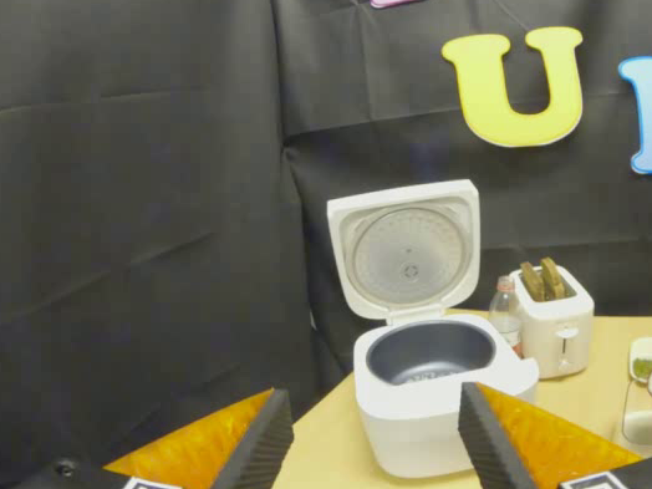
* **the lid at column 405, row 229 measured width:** 25 cm.
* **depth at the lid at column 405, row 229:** 66 cm.
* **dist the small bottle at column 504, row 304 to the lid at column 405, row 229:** 25 cm.
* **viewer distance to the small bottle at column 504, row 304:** 69 cm.
